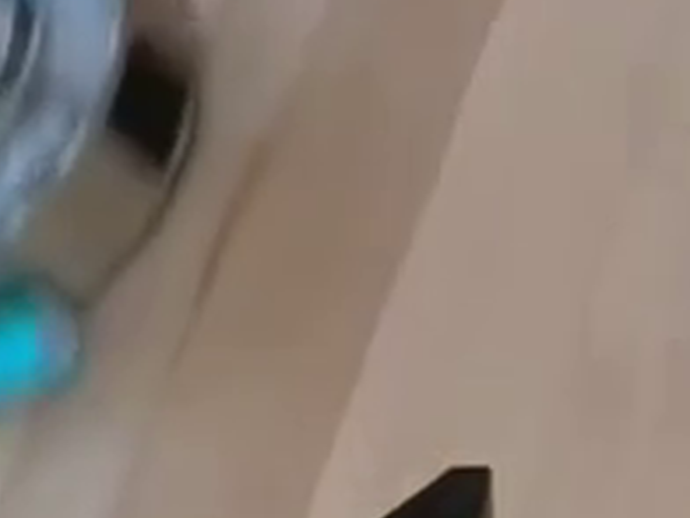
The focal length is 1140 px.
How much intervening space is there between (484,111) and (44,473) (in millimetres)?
132

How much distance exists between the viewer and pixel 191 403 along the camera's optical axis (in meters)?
0.265

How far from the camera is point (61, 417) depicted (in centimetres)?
27.8

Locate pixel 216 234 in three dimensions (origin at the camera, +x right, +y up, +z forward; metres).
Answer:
(-0.030, 0.006, 0.284)

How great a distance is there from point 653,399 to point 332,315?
0.076 meters

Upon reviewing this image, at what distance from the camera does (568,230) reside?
0.809 feet

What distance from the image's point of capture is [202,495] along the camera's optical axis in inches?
9.99

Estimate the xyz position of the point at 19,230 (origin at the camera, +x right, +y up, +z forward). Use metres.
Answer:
(-0.072, 0.006, 0.274)

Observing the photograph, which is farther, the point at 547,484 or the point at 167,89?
the point at 167,89

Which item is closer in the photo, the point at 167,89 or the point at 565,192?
the point at 565,192

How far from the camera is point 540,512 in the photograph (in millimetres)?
222

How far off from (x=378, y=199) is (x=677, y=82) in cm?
7.4

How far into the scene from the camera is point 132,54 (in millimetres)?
287

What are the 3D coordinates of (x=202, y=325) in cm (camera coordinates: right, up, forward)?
(-3.2, -1.6, 27.4)

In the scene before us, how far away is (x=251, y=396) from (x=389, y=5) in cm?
10.6

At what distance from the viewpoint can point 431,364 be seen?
0.246 meters

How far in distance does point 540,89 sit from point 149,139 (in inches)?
3.78

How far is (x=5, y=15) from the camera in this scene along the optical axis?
291mm

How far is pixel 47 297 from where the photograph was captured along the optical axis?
0.288 meters

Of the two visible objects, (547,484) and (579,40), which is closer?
(547,484)

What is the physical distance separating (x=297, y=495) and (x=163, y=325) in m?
0.058
